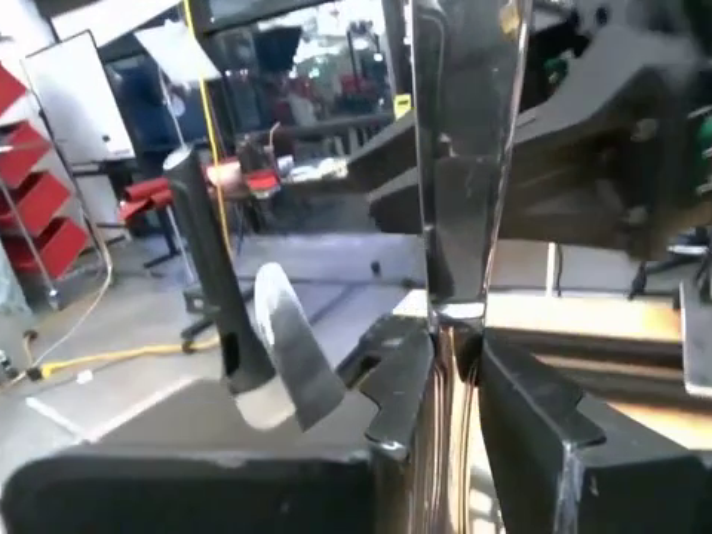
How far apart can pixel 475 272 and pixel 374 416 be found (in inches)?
1.40

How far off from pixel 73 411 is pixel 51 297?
5.534 ft

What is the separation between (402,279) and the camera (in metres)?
2.719

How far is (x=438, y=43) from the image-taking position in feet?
0.225

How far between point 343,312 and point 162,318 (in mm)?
1216

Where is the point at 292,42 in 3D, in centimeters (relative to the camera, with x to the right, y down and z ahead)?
(-44.3, -160.9, 349.3)

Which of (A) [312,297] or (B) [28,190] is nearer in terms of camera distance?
(A) [312,297]

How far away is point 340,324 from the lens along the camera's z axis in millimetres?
2408

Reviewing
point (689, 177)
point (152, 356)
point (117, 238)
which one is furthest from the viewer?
point (117, 238)

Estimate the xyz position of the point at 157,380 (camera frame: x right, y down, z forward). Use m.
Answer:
(-0.917, 0.530, 2.314)

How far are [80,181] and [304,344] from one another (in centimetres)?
435.9

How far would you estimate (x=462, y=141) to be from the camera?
7.6 cm

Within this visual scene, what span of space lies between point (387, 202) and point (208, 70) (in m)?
3.879

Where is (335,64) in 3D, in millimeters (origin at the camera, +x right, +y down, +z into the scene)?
(-136, -1453, 3479)

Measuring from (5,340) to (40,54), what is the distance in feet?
6.690

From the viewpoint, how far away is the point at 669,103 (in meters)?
0.102

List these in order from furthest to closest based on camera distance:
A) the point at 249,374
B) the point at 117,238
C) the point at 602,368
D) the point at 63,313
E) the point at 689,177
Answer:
the point at 117,238 → the point at 63,313 → the point at 249,374 → the point at 602,368 → the point at 689,177

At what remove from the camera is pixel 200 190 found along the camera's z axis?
1.881m

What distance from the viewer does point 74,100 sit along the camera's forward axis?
3712 millimetres

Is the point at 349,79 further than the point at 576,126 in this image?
Yes

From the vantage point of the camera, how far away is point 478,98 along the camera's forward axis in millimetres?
72

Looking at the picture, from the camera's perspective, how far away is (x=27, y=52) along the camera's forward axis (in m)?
3.643
